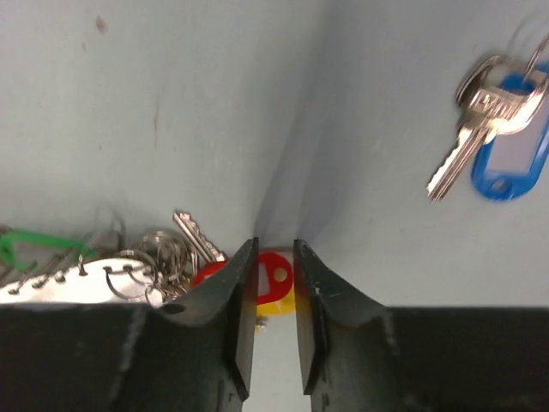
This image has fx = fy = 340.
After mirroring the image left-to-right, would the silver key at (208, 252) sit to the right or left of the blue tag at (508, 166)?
right

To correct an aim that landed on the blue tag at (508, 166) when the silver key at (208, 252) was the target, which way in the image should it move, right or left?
left

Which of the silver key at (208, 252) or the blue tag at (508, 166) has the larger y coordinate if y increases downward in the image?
the silver key

